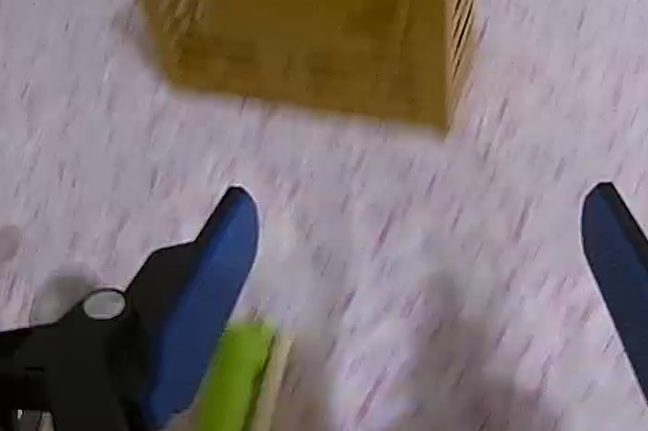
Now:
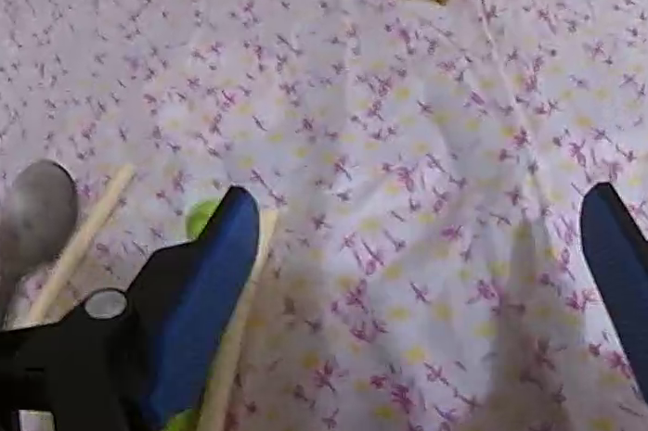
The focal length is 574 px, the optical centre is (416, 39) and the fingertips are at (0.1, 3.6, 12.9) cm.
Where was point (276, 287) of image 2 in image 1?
[293, 403]
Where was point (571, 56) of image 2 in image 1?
[556, 201]
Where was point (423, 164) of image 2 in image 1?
[422, 300]
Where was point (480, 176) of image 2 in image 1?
[472, 311]
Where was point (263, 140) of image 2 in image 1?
[278, 267]
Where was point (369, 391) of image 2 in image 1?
out of view
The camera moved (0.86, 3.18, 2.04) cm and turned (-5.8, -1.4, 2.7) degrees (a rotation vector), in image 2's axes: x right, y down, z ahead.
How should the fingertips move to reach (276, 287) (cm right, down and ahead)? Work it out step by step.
Match in image 1: (293, 403)
Lens distortion: too large to triangulate
Estimated depth: about 14.3 cm
Right of the camera: about -3.8 cm
Down from the camera: about 6.8 cm
Offset = (right, down, depth) - fingertips = (-3.8, 6.8, 14.3) - (0.1, 3.6, 12.9) = (-3.9, 3.2, 1.4) cm
Between the fingers? no
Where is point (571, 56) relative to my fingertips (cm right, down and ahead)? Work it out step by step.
Match in image 1: (556, 201)
Lens distortion: too large to triangulate
Estimated depth: about 19.8 cm
Right of the camera: about 5.5 cm
Down from the camera: about 0.6 cm
Offset = (right, down, depth) - fingertips = (5.5, 0.6, 19.8) - (0.1, 3.6, 12.9) = (5.4, -3.0, 6.9) cm
Between the fingers? no
